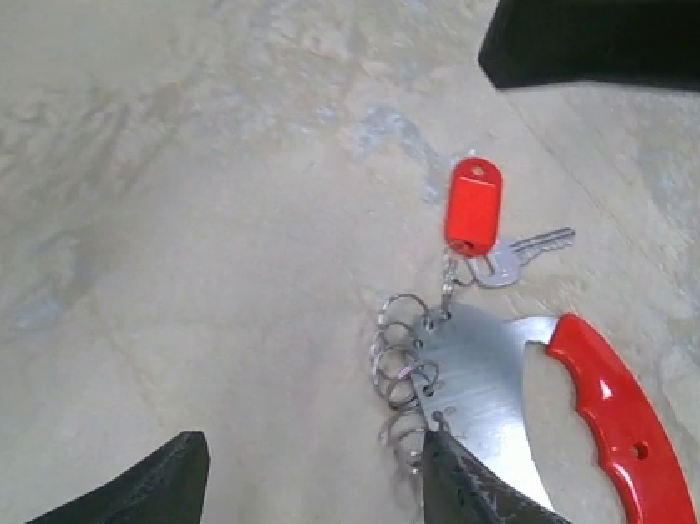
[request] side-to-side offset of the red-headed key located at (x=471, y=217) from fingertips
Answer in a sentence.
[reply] The sideways correction needed to align the end effector with the red-headed key located at (x=471, y=217) is 6.0 cm to the right.
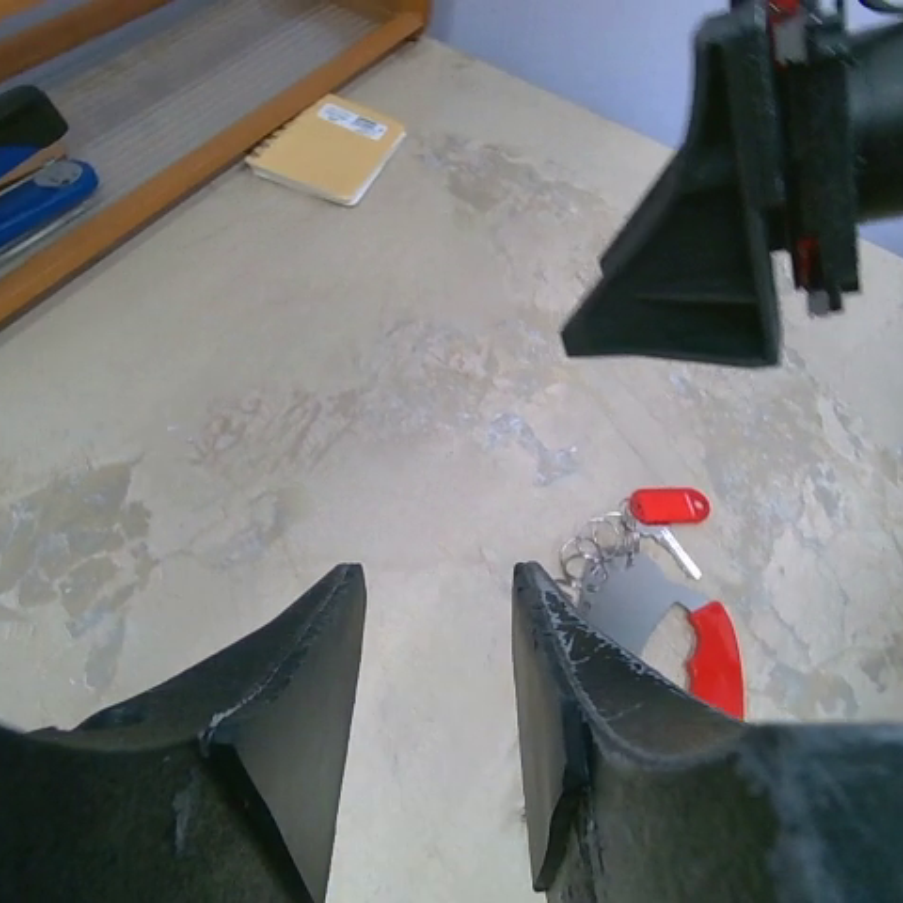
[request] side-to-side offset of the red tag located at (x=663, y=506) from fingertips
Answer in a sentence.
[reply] The sideways correction needed to align the end effector with the red tag located at (x=663, y=506) is 11.3 cm to the right.
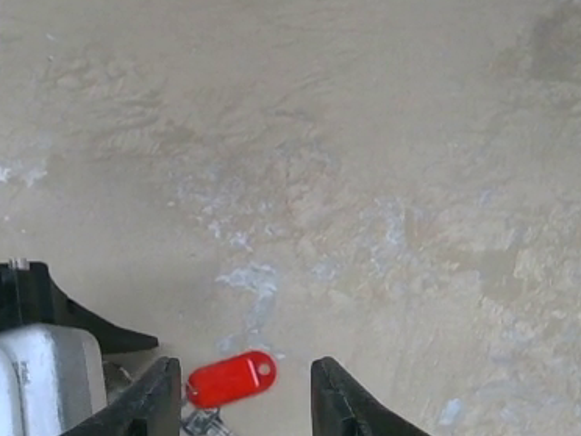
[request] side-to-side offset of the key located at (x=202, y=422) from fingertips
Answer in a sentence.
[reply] The sideways correction needed to align the end effector with the key located at (x=202, y=422) is 2.4 cm to the left.
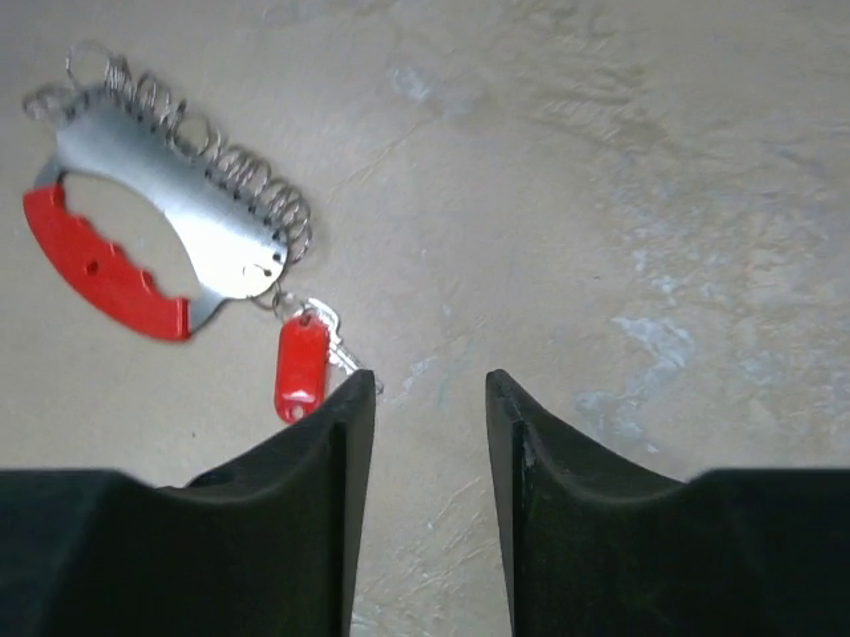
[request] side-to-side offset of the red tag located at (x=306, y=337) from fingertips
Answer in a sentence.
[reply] The sideways correction needed to align the end effector with the red tag located at (x=306, y=337) is 5.5 cm to the left.
